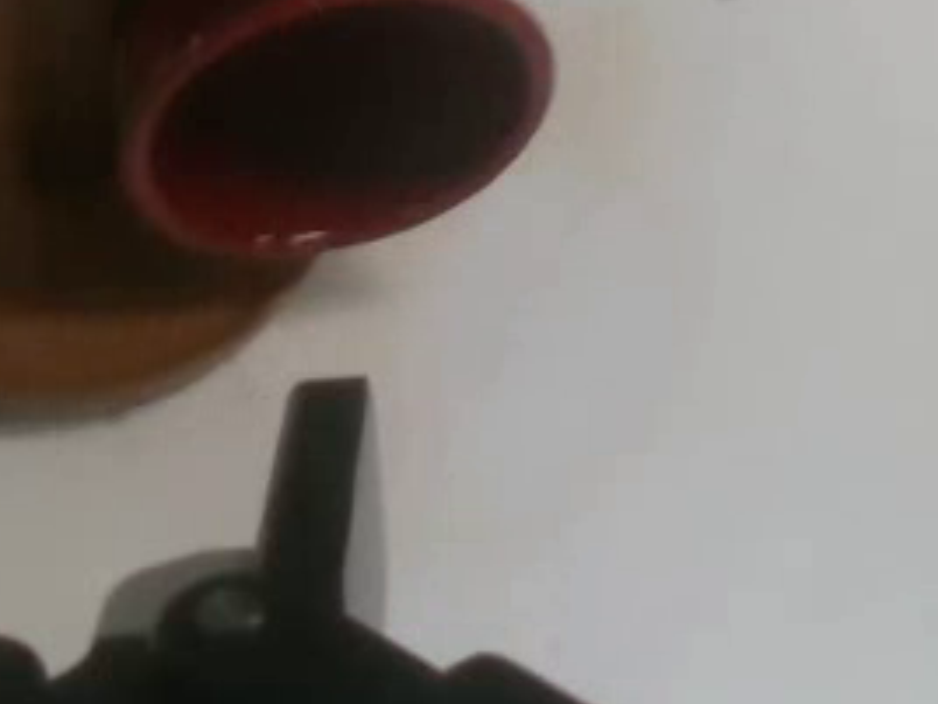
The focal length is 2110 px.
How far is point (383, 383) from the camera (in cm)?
52.1
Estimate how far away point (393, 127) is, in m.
0.51
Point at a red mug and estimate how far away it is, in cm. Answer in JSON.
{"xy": [334, 78], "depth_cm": 51.5}
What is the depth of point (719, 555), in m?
0.51
